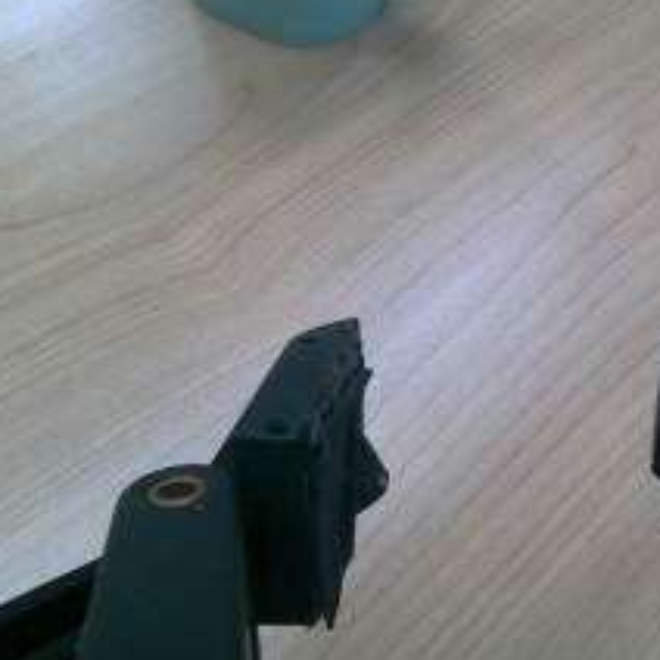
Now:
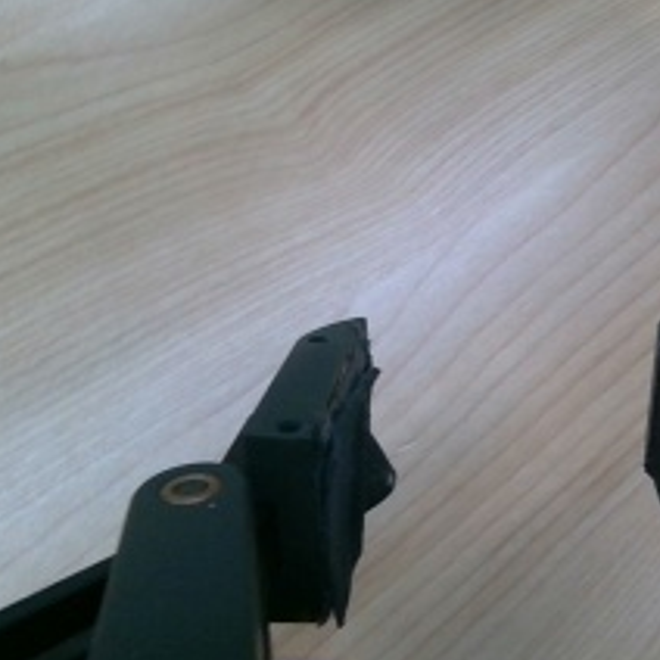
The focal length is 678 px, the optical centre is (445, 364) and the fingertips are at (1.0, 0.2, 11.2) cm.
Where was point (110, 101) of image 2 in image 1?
[47, 260]
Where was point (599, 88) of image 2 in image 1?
[498, 201]
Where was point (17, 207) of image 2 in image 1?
out of view
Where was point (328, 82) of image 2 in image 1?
[246, 223]
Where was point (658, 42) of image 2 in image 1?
[552, 153]
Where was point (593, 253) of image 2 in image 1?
[501, 354]
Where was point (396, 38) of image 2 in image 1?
[308, 177]
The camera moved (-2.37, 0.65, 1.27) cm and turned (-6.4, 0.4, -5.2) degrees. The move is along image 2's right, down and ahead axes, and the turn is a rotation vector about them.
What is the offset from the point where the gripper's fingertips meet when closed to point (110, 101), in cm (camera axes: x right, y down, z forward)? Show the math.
Match in image 1: (47, 260)
Lens distortion: small
With the camera's turn undone = (47, 260) rotated by (6.4, -0.4, 5.2) degrees = (45, 143)
Shift in x = 45 - 110 = -65 px
Pixels from centre = 45 - 445 = -400 px
Depth = (focal length · move right - pixels from centre · move ahead) / shift = (678 · (-2.37) - (-400) · 1.27) / (-65) = (-1606.86 - (-508)) / (-65) = -1098.86 / (-65) = 16.9 cm
Right of the camera = (x - centre x) · depth / focal length = (110 - 445) · 16.9 / 678 = -8.4 cm
Down from the camera = (y - centre y) · depth / focal length = (101 - 364) · 16.9 / 678 = -6.6 cm
From the fingertips = (right, down, depth) - fingertips = (-8.4, -6.6, 16.9) - (1.0, 0.2, 11.2) = (-9.4, -6.8, 5.7) cm
Would the fingertips close on that exact spot? no
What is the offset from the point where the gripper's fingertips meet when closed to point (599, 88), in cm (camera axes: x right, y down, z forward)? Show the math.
Match in image 1: (498, 201)
Lens distortion: small
With the camera's turn undone = (498, 201) rotated by (6.4, -0.4, 5.2) degrees = (513, 124)
Shift in x = 513 - 599 = -86 px
Pixels from centre = 513 - 445 = 68 px
Depth = (focal length · move right - pixels from centre · move ahead) / shift = (678 · (-2.37) - 68 · 1.27) / (-86) = (-1606.86 - 86.36) / (-86) = -1693.22 / (-86) = 19.7 cm
Right of the camera = (x - centre x) · depth / focal length = (599 - 445) · 19.7 / 678 = 4.5 cm
Down from the camera = (y - centre y) · depth / focal length = (88 - 364) · 19.7 / 678 = -8.0 cm
From the fingertips = (right, down, depth) - fingertips = (4.5, -8.0, 19.7) - (1.0, 0.2, 11.2) = (3.5, -8.2, 8.5) cm
Would the fingertips close on that exact spot? no
